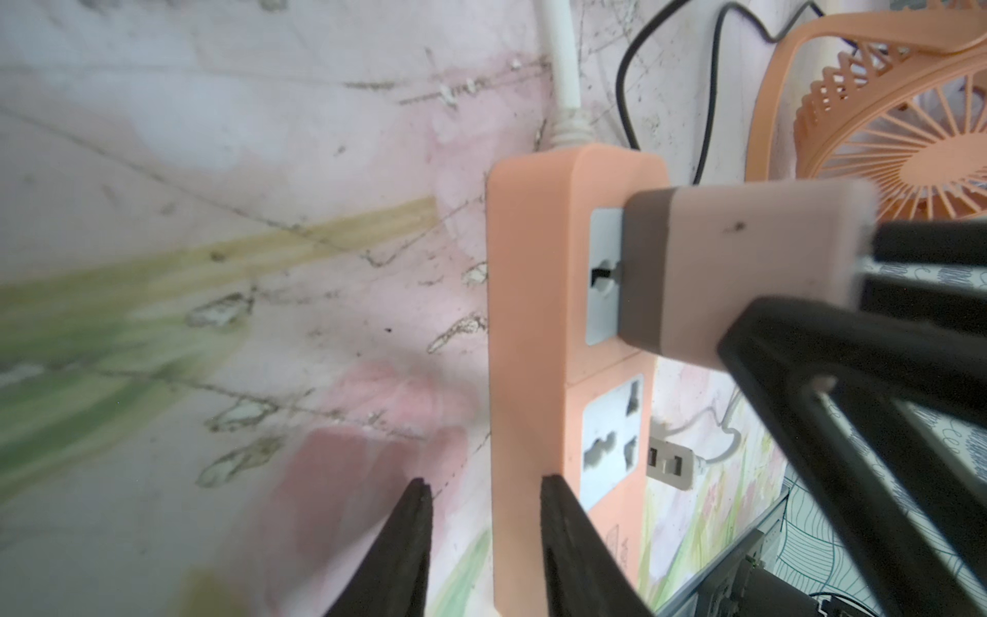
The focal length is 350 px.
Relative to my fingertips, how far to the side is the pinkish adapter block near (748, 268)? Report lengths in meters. right 0.055 meters
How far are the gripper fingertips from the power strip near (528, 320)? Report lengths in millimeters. about 47 millimeters
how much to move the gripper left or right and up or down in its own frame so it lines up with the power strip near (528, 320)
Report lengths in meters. right 0.012 meters and up 0.040 meters
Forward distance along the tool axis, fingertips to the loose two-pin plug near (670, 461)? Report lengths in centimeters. about 6.2 centimeters
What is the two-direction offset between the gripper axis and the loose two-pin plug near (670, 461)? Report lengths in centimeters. right 9.5 centimeters and down 6.2 centimeters
